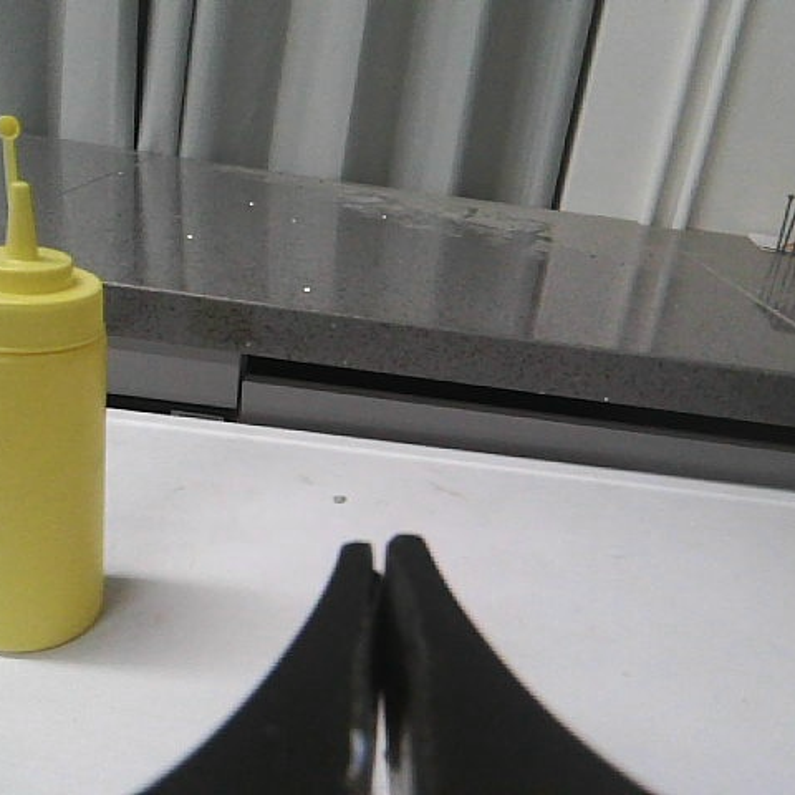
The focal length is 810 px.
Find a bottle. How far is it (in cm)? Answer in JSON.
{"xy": [19, 313], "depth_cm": 30.2}
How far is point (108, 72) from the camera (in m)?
1.091
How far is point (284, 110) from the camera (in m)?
1.163
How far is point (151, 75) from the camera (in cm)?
109.8
